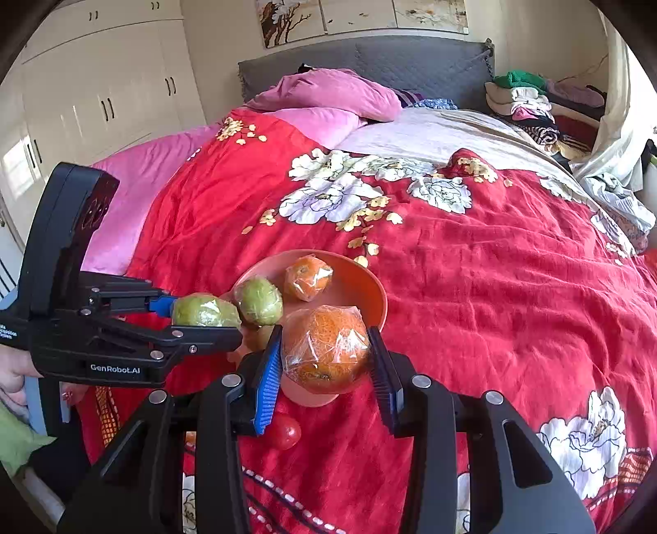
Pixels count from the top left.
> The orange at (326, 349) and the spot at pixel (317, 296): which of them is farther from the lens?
the spot at pixel (317, 296)
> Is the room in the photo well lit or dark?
The room is well lit, with bright light coming in on the right side.
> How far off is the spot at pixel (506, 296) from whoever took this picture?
0.188 m
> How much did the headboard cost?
Can't tell from the photo
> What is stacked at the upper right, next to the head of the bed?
Folded clothes or fabrics
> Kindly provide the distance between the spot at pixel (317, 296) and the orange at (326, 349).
0.146 m
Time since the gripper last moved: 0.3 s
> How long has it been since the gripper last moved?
It has been 0.3 s since the gripper last moved.
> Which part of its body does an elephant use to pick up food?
Its trunk
